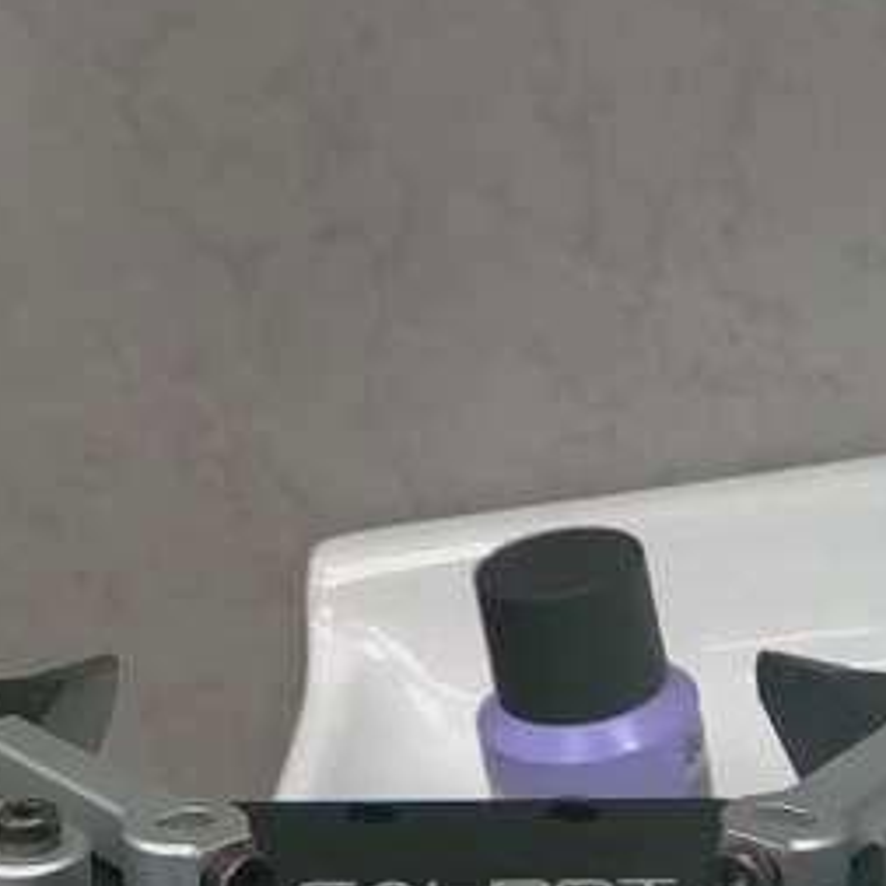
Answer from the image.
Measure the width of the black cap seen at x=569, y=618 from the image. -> Best guess: 1.2 in.
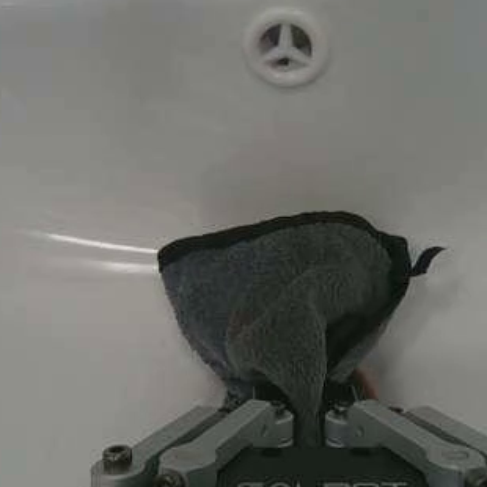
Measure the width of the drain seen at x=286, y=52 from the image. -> Best guess: 1.1 in.
